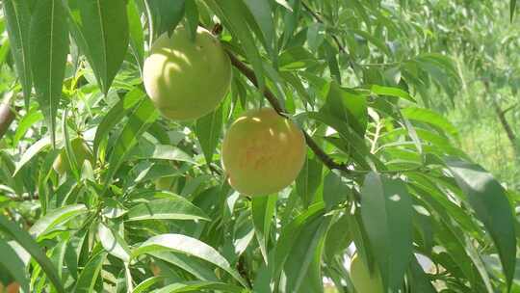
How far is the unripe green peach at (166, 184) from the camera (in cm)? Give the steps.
Edges: (154, 183), (174, 183)
Real size ≈ 3.3 cm
Size in the image = 174 - 154 = 20 px
Focal length ≈ 690 px
Distance from the camera = focal length × real size / size in the image = 690 × 3.3 / 20 = 113.8 cm
